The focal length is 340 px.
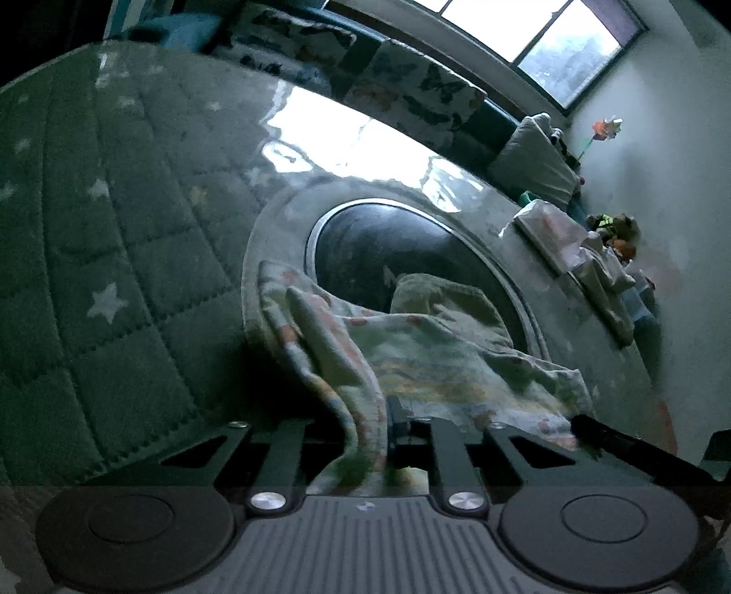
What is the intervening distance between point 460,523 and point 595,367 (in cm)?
44.9

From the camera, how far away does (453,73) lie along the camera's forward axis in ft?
4.41

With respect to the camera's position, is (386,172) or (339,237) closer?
(339,237)

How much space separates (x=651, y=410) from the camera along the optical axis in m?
0.46

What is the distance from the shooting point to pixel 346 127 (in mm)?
396

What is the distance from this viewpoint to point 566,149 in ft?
5.67

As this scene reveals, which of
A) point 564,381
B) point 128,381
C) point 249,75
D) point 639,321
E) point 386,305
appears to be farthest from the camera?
point 639,321

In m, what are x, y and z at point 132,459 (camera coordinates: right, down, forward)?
(-0.102, 0.060, 0.112)

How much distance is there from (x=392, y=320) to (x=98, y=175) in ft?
0.78

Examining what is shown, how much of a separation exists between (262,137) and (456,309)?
0.25 meters

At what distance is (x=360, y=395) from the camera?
0.14 meters

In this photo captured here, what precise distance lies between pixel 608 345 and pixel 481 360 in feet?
1.34

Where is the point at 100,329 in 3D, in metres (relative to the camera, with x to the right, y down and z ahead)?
(-0.134, 0.004, 0.132)

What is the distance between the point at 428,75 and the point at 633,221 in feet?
4.76

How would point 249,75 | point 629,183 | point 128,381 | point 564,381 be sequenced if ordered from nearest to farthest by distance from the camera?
point 128,381 → point 564,381 → point 249,75 → point 629,183

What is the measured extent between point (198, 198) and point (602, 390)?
1.621 ft

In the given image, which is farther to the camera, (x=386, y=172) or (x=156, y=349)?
(x=386, y=172)

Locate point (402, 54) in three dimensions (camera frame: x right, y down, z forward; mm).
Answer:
(170, -1301, 1273)

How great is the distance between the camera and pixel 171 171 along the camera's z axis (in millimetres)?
210

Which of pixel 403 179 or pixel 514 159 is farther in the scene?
pixel 514 159

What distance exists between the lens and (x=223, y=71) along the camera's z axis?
34.8 centimetres

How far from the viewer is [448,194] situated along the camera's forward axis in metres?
0.43

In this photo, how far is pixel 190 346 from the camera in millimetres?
156
